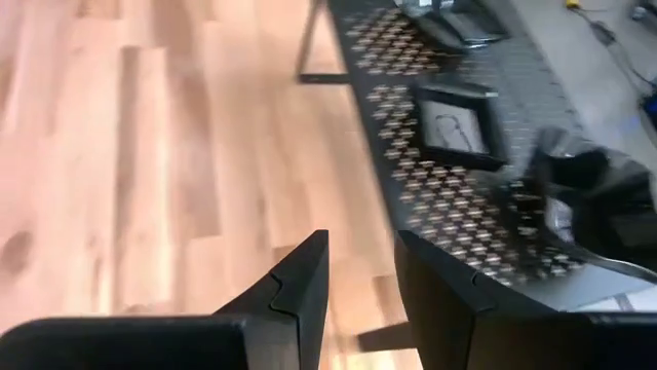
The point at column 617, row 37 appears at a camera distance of 242.7 centimeters.
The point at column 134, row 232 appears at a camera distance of 29.0 centimeters.
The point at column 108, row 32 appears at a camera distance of 36.8 centimeters.
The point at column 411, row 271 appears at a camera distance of 9.0 centimeters.
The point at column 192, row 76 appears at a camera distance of 37.3 centimeters.
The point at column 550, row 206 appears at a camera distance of 21.2 centimeters.
